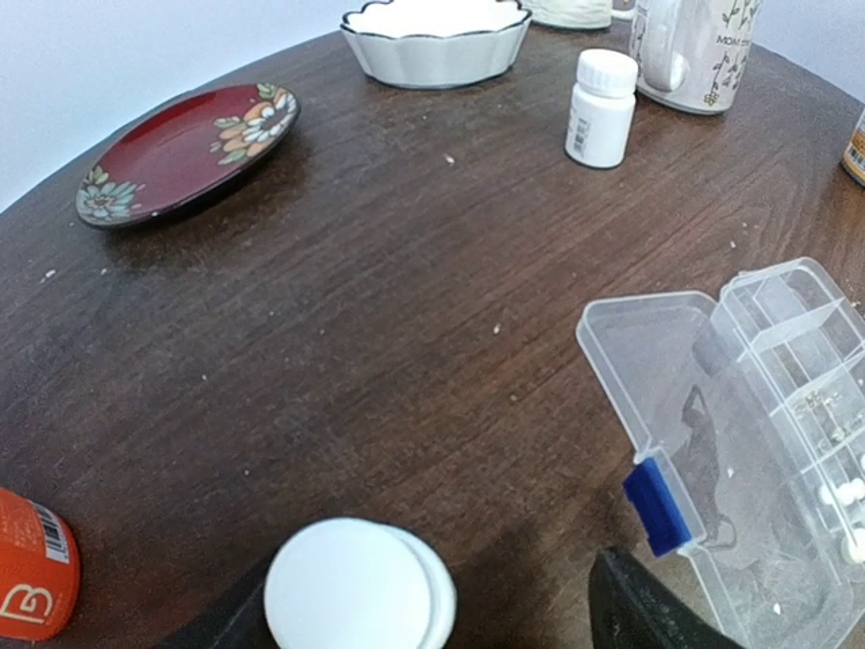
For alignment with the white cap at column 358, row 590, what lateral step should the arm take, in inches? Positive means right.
-0.6
